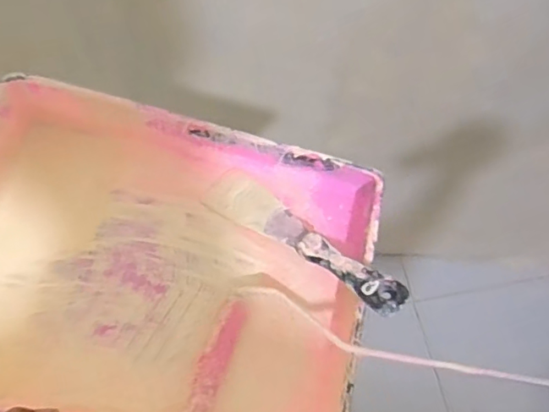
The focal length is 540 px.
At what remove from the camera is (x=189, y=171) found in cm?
51.1

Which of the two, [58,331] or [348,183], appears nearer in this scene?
[58,331]

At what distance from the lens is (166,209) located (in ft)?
1.617

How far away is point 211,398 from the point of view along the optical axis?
0.399 metres

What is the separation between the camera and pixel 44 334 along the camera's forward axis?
450 millimetres

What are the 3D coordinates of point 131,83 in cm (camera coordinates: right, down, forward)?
(-21.1, -17.9, 80.3)

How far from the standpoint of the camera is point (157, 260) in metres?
0.472

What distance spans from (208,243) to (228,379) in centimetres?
12.0

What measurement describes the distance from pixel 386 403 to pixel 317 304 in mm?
978

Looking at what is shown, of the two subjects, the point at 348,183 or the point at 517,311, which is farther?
the point at 517,311

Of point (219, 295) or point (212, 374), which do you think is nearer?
point (212, 374)

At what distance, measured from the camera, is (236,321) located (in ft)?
1.431

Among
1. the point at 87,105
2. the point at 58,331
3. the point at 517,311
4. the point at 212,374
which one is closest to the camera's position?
the point at 212,374

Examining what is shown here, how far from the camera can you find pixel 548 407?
1.330m

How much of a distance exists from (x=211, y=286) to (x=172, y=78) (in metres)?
0.418

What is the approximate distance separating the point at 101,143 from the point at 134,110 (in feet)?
0.154

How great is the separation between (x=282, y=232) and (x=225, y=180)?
0.078m

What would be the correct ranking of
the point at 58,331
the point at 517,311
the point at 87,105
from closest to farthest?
the point at 58,331 < the point at 87,105 < the point at 517,311

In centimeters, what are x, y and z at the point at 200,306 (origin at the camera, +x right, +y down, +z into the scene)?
(-6.3, 8.6, 45.4)

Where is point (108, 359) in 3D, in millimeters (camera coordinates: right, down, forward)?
(-134, 124, 428)

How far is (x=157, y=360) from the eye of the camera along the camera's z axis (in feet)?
1.412

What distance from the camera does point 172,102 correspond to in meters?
0.820

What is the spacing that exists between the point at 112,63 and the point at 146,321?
18.39 inches
